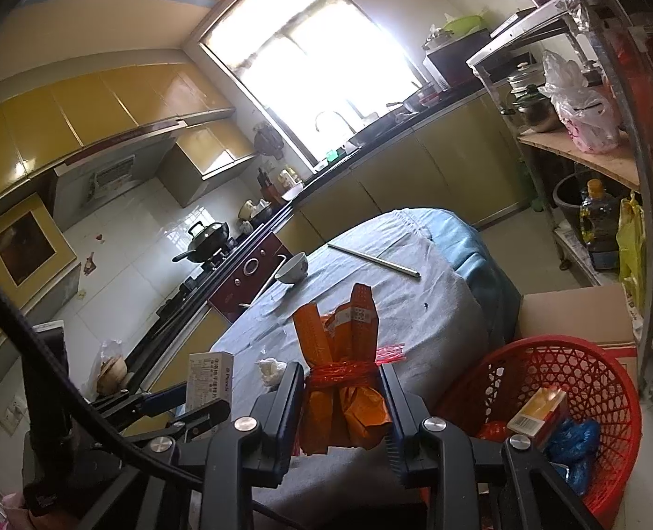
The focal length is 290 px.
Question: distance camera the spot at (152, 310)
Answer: 133.6 centimetres

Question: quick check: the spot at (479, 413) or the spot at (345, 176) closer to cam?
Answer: The spot at (479, 413)

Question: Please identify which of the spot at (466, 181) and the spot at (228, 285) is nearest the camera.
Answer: The spot at (228, 285)

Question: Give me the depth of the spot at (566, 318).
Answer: 35.3 centimetres

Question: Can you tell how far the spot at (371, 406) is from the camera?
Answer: 8.6 centimetres

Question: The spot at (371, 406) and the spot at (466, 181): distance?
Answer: 161.2 centimetres

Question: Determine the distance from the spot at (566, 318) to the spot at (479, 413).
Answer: 24.7 centimetres

